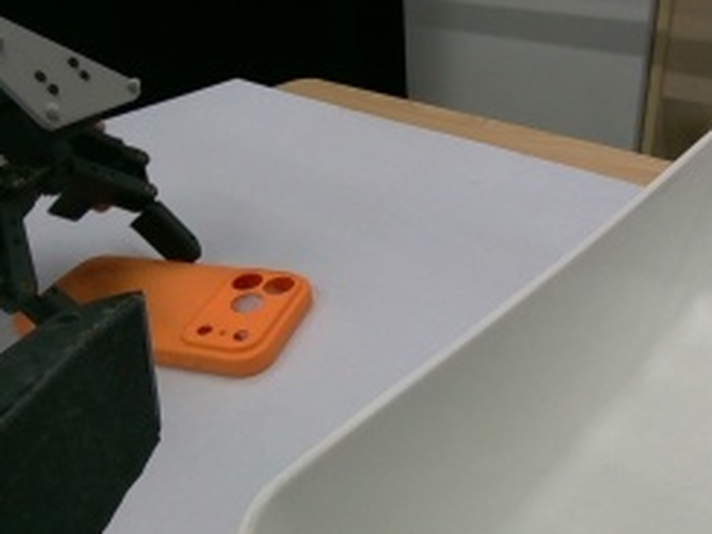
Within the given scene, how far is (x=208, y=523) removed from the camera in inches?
9.30

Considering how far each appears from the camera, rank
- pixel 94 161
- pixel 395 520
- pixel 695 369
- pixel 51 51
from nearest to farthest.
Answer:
pixel 395 520, pixel 695 369, pixel 51 51, pixel 94 161

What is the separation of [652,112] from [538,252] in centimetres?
125.8

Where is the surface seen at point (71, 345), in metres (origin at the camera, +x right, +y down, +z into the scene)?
(-0.032, 0.009, 0.075)

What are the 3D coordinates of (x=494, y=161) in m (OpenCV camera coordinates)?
(0.107, -0.080, 0.479)

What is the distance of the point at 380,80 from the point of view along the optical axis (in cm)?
175.7

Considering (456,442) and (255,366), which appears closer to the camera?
(456,442)

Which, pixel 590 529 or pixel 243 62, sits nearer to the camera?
pixel 590 529

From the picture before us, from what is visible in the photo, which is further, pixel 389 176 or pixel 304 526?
pixel 389 176

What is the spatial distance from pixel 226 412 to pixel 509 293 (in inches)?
6.13

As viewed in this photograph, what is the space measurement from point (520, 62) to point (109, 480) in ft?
5.503

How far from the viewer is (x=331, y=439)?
0.136 m

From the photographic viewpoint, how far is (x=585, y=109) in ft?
5.049

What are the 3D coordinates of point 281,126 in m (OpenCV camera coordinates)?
(-0.067, -0.130, 0.597)

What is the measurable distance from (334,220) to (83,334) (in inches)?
13.87

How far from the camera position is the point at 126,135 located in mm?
618

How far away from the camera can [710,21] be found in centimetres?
126.0

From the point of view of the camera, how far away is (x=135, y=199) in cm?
36.7

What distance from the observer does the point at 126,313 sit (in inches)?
3.34

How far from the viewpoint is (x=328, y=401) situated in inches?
11.14

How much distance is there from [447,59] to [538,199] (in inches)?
56.50

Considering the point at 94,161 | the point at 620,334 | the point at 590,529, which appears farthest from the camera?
the point at 94,161

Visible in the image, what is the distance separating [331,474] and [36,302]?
0.705 ft
